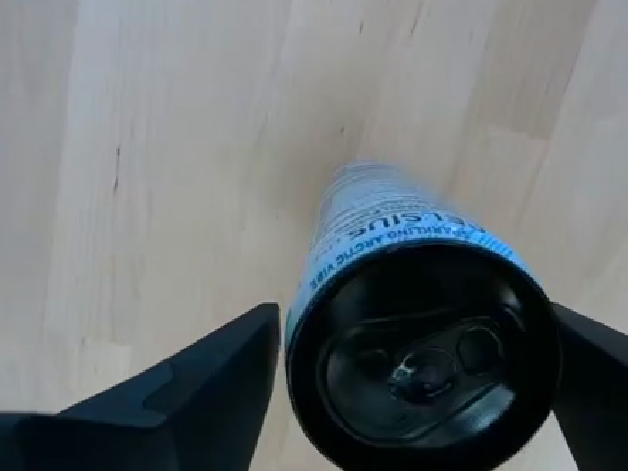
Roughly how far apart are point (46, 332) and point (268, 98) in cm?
17.3

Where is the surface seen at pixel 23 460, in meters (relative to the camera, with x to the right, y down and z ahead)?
(-0.023, 0.018, 0.039)

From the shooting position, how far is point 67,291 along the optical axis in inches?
9.96

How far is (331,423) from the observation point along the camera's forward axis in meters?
0.090

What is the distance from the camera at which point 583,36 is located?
0.212m

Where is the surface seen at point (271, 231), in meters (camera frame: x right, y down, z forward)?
(-0.021, -0.002, 0.242)

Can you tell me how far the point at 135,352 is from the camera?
0.261m

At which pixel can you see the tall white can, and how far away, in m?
(414,336), 0.086 m

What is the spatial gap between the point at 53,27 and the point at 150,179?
7.8cm

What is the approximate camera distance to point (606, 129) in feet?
0.730

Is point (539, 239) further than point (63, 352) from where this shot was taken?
No

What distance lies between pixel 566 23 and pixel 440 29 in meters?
0.062

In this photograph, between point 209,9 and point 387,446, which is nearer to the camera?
point 387,446

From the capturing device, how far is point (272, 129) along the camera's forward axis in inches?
9.00

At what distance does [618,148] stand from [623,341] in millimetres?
192

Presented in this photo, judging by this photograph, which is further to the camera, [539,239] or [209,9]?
[539,239]

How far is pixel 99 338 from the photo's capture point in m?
0.260

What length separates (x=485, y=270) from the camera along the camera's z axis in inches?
3.26
